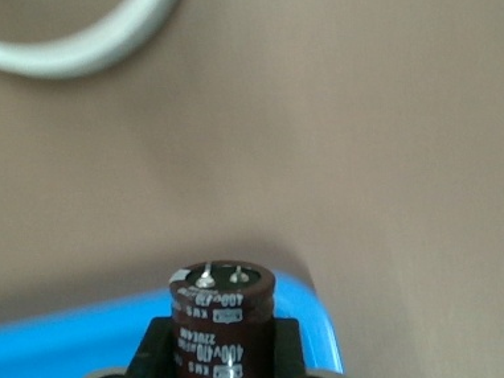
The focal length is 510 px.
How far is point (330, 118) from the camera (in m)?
0.279
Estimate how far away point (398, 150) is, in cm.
27.7
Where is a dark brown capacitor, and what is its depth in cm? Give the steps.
Position in the image: (220, 358)
Edges: (175, 355), (273, 355)
Size in pixels = 273 − 175 = 98 px
Real size ≈ 2.7 cm
Distance from the camera = focal length × real size ÷ size in pixels = 510 × 2.7 ÷ 98 = 14.1 cm
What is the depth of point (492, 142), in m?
0.272
